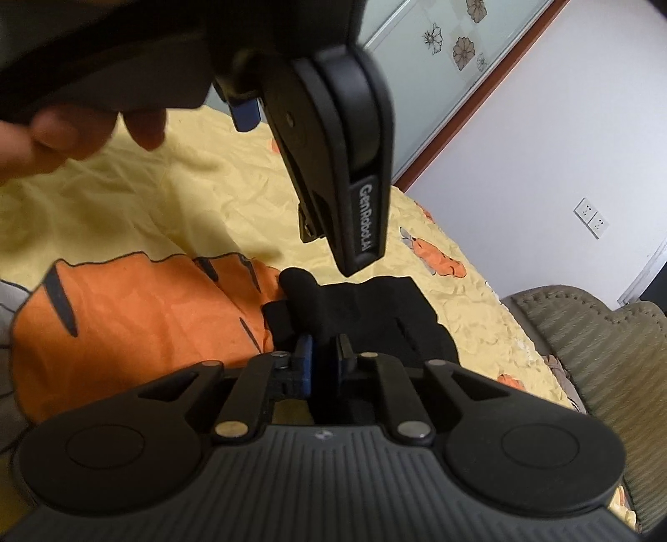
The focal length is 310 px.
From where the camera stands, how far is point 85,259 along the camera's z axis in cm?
10.7

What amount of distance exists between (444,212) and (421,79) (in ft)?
2.131

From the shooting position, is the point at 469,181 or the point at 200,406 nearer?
the point at 200,406

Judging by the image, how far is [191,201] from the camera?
0.188 metres

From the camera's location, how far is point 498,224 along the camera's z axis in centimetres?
123.8

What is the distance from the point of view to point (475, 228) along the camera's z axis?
1307 millimetres

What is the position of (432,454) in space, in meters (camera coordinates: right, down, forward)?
(0.020, 0.035, 0.048)

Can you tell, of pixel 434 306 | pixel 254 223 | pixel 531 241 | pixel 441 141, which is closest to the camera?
pixel 254 223

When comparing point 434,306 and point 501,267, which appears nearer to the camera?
point 434,306

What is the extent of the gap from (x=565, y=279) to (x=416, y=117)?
965mm

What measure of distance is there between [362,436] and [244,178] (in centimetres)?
24.4

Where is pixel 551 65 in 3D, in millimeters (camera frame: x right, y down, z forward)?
(1140, -1021, 979)

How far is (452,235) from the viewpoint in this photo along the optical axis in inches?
53.96

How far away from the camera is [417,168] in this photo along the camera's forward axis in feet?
4.681

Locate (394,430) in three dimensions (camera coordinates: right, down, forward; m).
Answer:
(0.014, 0.033, 0.055)

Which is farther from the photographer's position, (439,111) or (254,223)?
(439,111)

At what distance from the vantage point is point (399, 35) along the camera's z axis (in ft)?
2.436

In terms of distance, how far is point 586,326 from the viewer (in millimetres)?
950

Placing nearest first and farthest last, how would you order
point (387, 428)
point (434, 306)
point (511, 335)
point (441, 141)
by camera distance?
1. point (387, 428)
2. point (434, 306)
3. point (511, 335)
4. point (441, 141)

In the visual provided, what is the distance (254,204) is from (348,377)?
0.593ft

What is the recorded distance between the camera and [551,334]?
1.051 m

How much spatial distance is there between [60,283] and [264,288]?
111mm

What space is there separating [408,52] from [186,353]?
1.098 meters
